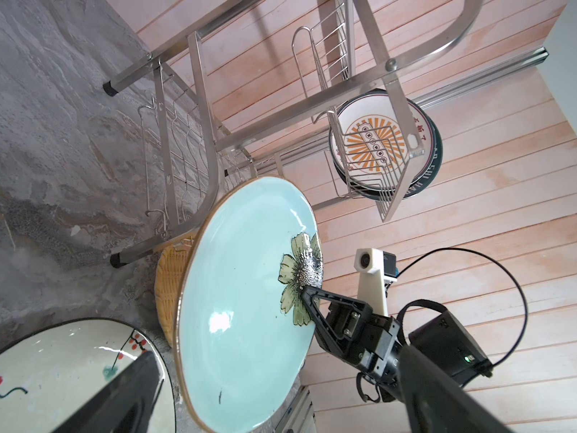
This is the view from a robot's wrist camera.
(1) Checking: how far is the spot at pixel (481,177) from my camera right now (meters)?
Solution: 0.781 m
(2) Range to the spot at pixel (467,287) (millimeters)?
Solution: 721 mm
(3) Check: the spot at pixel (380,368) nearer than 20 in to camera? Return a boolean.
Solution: true
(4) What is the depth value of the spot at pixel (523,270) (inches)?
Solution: 27.8 in
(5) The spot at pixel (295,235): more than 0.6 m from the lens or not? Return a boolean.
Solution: false
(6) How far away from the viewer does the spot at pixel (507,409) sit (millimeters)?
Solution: 640 mm
